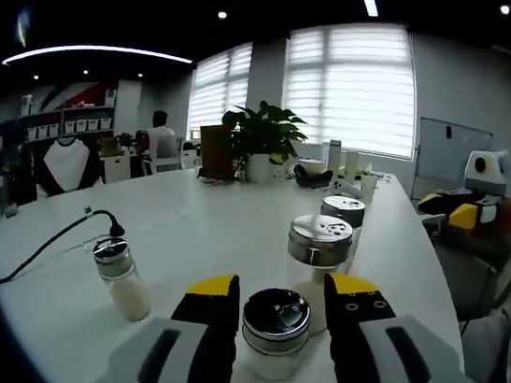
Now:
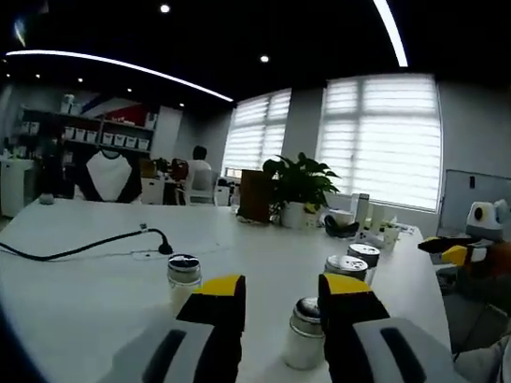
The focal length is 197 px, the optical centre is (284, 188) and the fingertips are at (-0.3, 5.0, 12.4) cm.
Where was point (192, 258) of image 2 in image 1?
[120, 242]
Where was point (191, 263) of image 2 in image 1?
[117, 250]
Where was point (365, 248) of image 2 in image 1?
[345, 201]
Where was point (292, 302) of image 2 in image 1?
[265, 273]
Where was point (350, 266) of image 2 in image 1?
[329, 232]
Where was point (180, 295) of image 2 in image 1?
[119, 291]
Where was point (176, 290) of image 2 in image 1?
[113, 286]
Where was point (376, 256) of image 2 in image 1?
[359, 212]
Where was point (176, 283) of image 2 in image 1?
[108, 279]
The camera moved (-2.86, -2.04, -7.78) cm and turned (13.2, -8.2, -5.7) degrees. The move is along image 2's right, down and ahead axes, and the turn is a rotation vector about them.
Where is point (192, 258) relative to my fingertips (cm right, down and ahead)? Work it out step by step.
Match in image 1: (120, 242)
Lens distortion: too large to triangulate
Estimated depth ≈ 23.0 cm
Right of the camera ≈ -12.2 cm
Down from the camera ≈ 9.3 cm
From the fingertips = (right, down, depth) − fingertips = (-12.2, 9.3, 23.0) − (-0.3, 5.0, 12.4) = (-11.9, 4.3, 10.6) cm
Would closing now pinch that exact spot? no
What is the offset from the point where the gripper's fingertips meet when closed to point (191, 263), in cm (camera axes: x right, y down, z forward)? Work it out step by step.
Match in image 1: (117, 250)
Lens distortion: too large to triangulate
Estimated depth ≈ 21.4 cm
Right of the camera ≈ -11.7 cm
Down from the camera ≈ 9.4 cm
From the fingertips = (right, down, depth) − fingertips = (-11.7, 9.4, 21.4) − (-0.3, 5.0, 12.4) = (-11.4, 4.4, 9.0) cm
Would closing now pinch that exact spot? no
